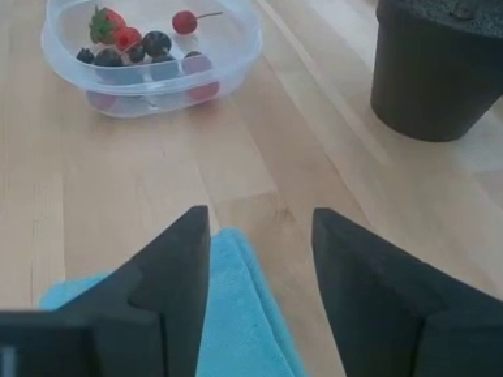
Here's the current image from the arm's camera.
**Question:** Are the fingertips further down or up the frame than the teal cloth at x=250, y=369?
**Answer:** up

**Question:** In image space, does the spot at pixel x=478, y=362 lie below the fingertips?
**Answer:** yes

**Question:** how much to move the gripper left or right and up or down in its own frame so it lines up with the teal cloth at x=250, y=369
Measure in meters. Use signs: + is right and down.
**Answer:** (0.002, 0.087)

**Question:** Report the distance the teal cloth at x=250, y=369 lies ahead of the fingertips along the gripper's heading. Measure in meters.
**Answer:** 0.043

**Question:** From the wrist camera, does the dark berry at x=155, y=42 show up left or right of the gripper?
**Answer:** left

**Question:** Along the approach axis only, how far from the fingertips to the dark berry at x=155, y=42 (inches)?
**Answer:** 11.5

